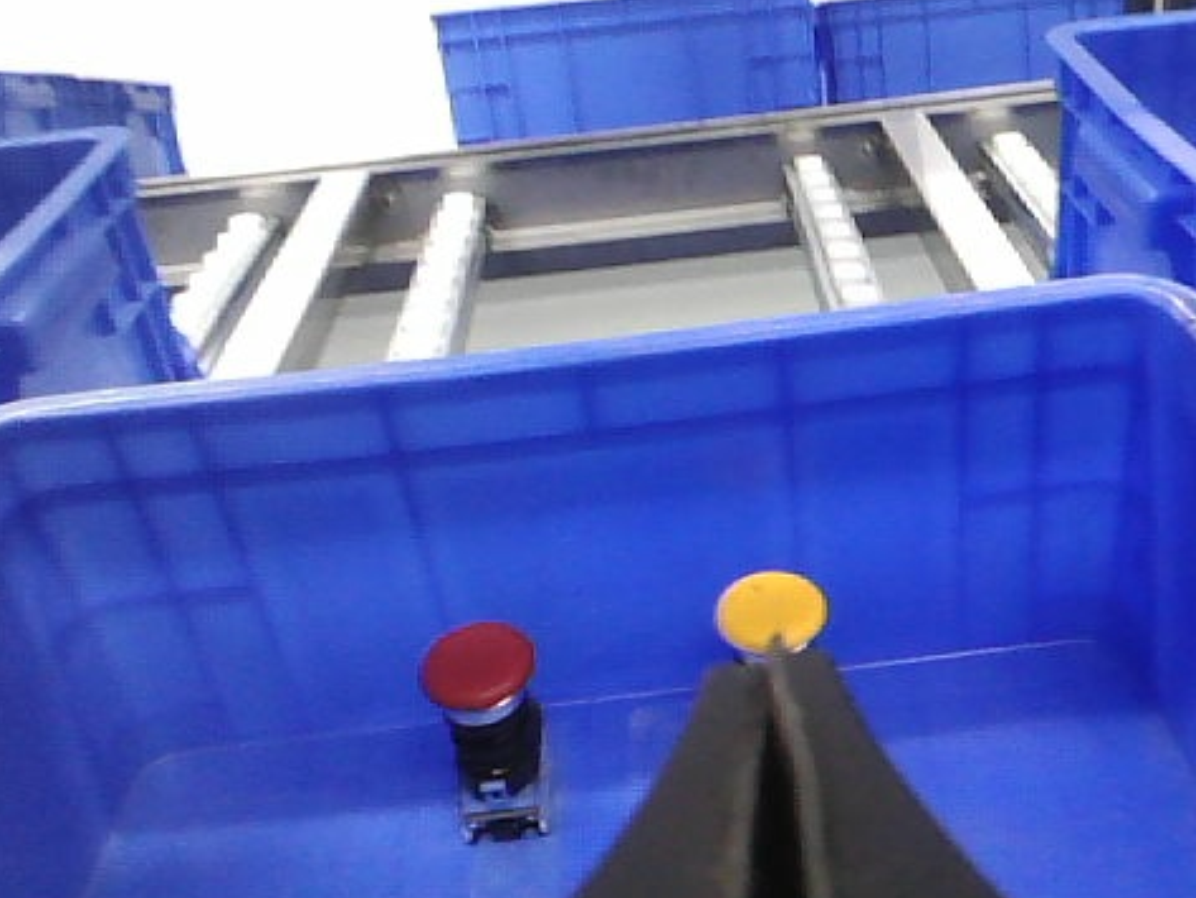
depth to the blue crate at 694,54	144.8 cm
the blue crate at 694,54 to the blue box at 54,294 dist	97.2 cm
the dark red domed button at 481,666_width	3.8 cm
